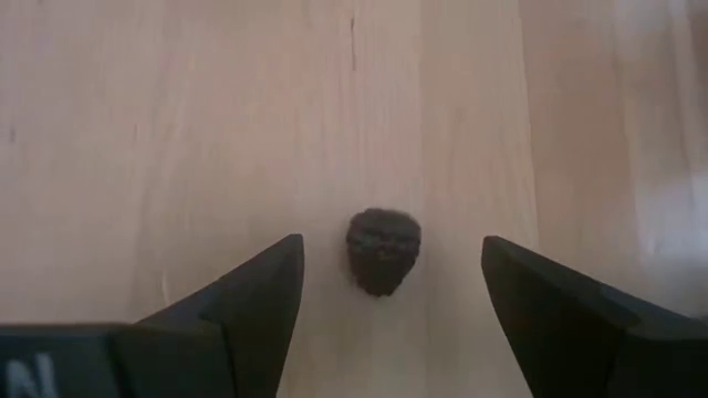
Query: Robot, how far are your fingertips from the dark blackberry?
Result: 1.0cm
